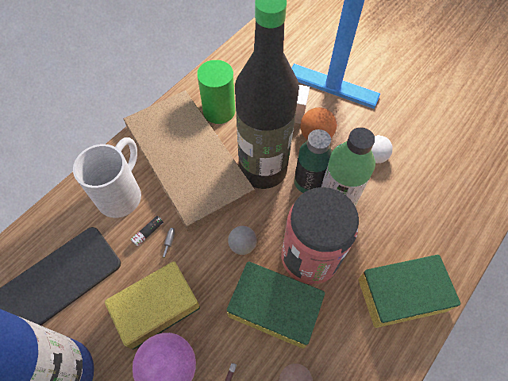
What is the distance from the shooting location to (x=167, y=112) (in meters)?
0.68

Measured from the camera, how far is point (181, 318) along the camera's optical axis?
1.789 feet

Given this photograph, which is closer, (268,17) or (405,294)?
(268,17)

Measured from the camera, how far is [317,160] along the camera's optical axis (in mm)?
564

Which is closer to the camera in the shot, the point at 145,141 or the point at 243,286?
the point at 243,286

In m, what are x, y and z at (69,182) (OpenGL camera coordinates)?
(-0.283, 0.012, -0.647)

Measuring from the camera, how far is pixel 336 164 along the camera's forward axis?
521mm

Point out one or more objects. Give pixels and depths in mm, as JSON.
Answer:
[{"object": "battery", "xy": [147, 231], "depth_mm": 596}, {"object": "mug", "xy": [104, 170], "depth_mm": 616}]

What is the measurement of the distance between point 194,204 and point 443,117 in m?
0.44

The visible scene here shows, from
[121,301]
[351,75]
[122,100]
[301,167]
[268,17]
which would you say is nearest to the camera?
[268,17]

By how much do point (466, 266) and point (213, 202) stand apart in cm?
36.6

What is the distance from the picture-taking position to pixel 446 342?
1.19 meters

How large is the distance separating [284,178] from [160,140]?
20.0 centimetres

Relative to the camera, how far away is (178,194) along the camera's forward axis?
611mm

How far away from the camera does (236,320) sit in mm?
547

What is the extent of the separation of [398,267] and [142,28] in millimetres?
1578

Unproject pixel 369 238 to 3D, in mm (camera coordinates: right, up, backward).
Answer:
(166, -69, -607)

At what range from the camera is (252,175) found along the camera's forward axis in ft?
2.02
